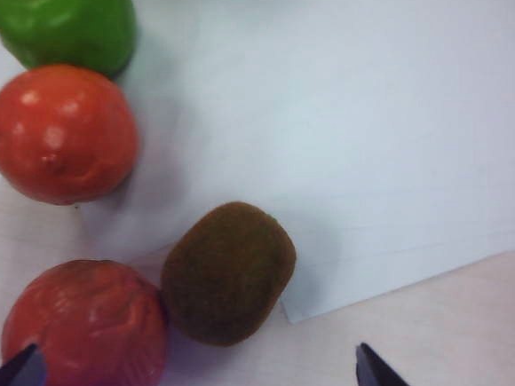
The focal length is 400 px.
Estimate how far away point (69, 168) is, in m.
0.196
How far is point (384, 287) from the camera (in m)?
0.215
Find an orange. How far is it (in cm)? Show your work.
Position in the image: (84, 329)
Opposite edges: (3, 332), (166, 332)
Apparent size = 166 - 3 = 163 px
Actual size ≈ 7.2 cm
Distance from the camera = focal length × actual size / apparent size = 400 × 7.2 / 163 = 17.7 cm
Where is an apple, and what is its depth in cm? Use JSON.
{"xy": [67, 19], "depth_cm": 21.6}
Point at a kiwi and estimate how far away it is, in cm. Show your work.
Position in the image: (228, 272)
Opposite edges: (181, 331), (272, 217)
Apparent size = √((272 - 181)² + (331 - 217)²) = 146 px
Actual size ≈ 6.9 cm
Distance from the camera = focal length × actual size / apparent size = 400 × 6.9 / 146 = 18.9 cm
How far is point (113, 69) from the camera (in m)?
0.254
